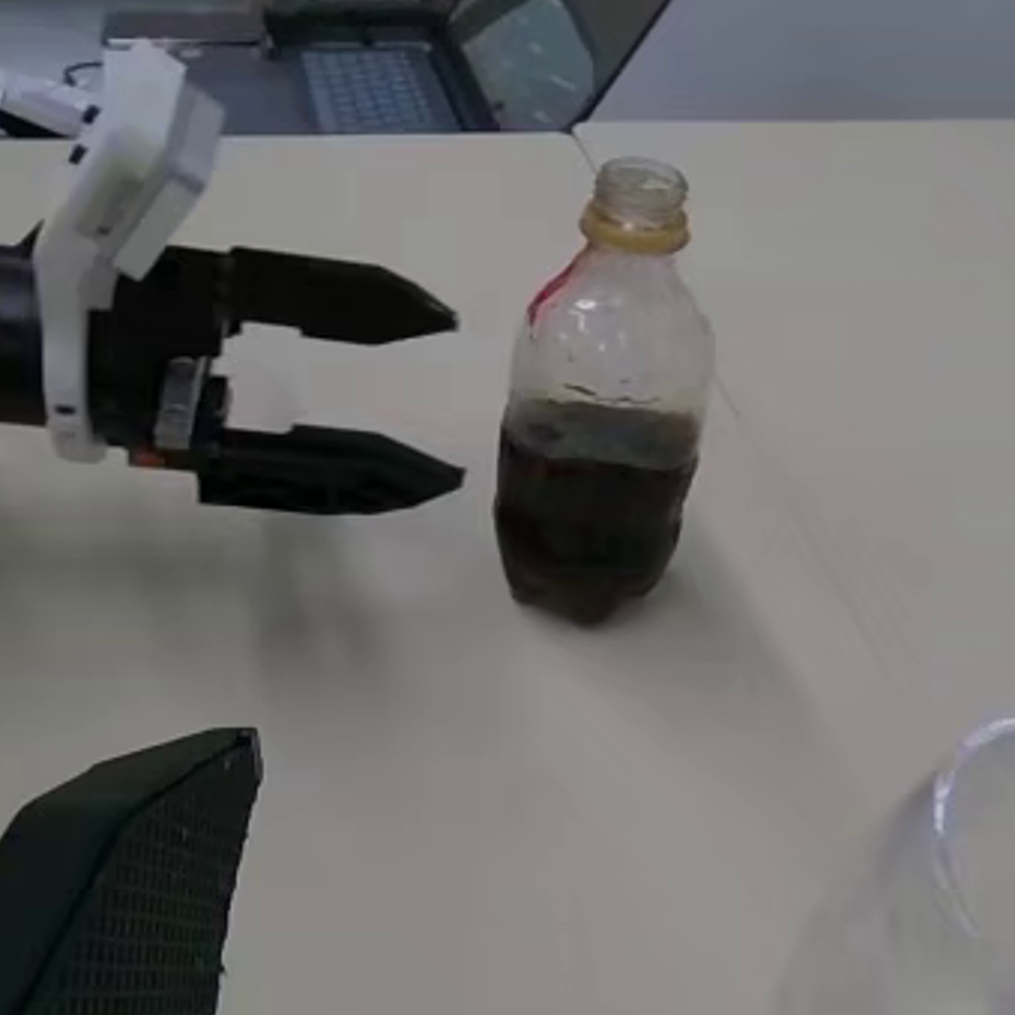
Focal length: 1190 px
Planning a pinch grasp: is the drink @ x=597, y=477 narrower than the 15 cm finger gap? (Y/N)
Y.

